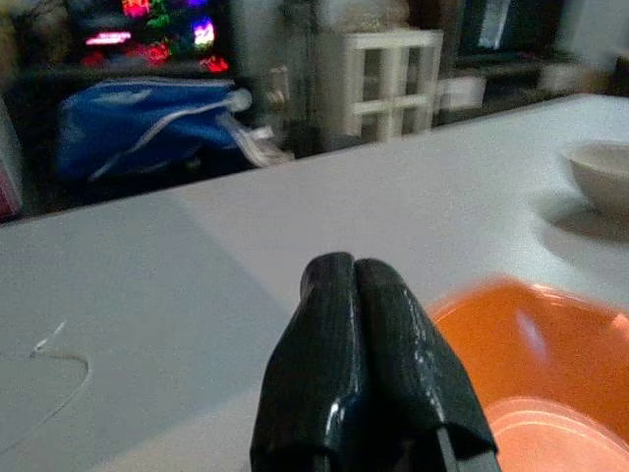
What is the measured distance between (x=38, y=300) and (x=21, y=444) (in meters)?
0.151

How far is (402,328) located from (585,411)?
23.5 centimetres

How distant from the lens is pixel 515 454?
216 mm

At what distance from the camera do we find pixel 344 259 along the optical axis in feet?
0.306

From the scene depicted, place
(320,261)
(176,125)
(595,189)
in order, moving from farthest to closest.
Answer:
(176,125), (595,189), (320,261)

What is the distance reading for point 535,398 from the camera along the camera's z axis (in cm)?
24.2

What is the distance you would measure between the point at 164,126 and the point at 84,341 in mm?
394

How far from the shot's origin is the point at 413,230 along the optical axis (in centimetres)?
43.6

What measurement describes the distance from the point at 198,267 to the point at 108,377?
13.5 centimetres

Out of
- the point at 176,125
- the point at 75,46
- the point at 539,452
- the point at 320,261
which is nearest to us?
the point at 320,261

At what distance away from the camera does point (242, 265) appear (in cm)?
38.6

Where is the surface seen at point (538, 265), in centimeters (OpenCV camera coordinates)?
(20.6, 2.9, 37.1)

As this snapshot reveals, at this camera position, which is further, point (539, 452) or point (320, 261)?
point (539, 452)

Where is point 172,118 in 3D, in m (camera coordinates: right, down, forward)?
(-0.219, -0.177, 0.605)

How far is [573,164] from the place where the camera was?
45.8 centimetres

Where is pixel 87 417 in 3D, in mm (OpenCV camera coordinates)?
(-139, 110, 241)

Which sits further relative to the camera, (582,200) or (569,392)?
(582,200)

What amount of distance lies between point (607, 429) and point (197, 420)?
23.6 cm

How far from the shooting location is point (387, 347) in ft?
0.214

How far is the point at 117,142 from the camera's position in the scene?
0.598 metres

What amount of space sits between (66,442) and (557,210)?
512 millimetres

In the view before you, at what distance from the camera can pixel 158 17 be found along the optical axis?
980 mm

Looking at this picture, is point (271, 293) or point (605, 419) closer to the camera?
point (605, 419)
